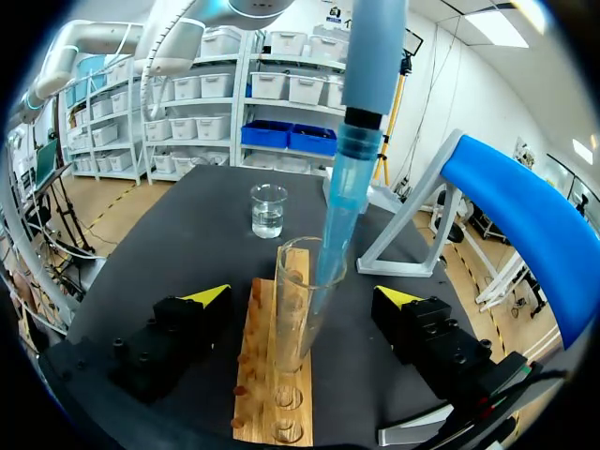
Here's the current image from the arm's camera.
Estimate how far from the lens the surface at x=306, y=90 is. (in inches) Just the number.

52.1

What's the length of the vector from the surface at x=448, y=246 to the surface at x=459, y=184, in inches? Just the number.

86.2

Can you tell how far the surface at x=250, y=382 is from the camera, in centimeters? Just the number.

14.7

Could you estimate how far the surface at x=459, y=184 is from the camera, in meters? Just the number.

0.175

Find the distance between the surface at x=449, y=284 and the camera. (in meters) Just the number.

0.319

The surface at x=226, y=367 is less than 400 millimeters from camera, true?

yes

